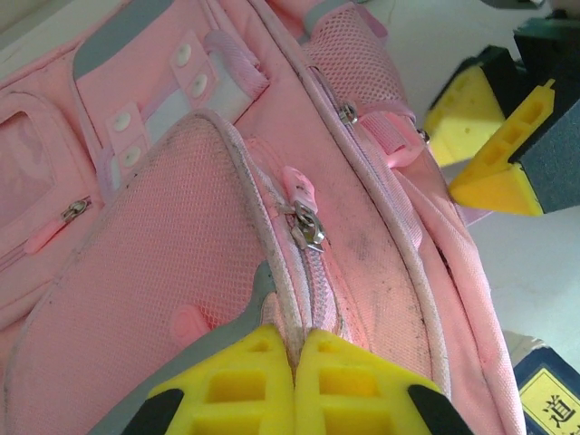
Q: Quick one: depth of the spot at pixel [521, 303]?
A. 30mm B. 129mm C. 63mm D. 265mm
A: D.
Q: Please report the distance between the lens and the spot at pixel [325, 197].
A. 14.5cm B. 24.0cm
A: A.
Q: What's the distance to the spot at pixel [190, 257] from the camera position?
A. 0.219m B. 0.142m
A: B.
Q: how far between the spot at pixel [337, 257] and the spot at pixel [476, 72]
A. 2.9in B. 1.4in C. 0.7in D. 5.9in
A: D.
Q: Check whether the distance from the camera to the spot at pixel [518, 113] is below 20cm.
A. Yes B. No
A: A.
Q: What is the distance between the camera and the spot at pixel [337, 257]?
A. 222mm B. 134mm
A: B.
